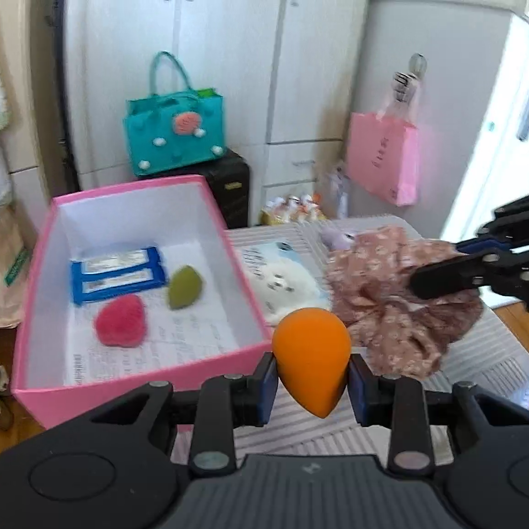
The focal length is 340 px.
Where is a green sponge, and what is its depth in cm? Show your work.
Location: (184, 288)
Opposite edges: (173, 273), (193, 304)
Span in the image = sqrt((193 - 173)**2 + (304 - 273)**2) = 37 px
Actual span ~ 4.3 cm
Distance from the camera = focal length * actual span / span in the image = 340 * 4.3 / 37 = 39.5 cm
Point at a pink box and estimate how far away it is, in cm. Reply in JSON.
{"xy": [201, 368], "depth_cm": 22.1}
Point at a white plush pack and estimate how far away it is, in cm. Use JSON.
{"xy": [280, 282], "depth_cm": 42.5}
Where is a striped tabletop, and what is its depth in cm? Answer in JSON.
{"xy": [482, 361], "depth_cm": 39.8}
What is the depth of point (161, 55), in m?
0.802
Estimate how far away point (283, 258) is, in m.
0.457
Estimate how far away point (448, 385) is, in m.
0.363
